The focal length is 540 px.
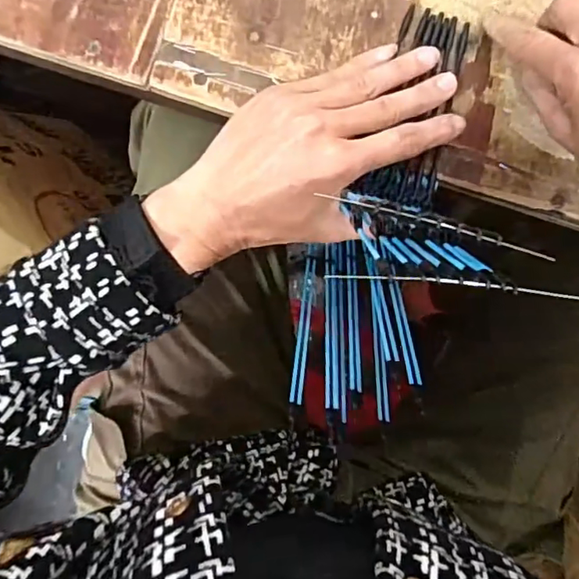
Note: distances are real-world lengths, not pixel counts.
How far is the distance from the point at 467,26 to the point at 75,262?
26.5 cm

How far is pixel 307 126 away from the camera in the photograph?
27.5 centimetres

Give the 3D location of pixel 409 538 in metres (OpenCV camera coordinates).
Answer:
(0.059, 0.116, 0.270)

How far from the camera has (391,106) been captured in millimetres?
293

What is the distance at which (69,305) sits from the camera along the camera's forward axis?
29.3cm

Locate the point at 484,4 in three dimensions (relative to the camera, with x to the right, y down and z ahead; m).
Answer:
(0.123, -0.180, 0.309)

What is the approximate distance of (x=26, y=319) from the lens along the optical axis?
11.53 inches

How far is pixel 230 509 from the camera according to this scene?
0.353 metres

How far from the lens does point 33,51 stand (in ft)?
1.003

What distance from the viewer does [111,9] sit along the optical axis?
11.96 inches

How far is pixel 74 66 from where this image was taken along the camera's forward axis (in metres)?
0.307

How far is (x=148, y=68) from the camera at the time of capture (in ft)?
1.012

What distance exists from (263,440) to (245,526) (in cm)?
8.9

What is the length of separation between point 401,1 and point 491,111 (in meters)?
0.088

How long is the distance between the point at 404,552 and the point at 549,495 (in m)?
0.272

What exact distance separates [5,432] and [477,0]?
1.172ft

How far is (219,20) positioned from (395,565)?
297mm

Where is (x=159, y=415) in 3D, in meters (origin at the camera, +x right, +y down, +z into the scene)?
(-0.097, 0.092, 0.448)
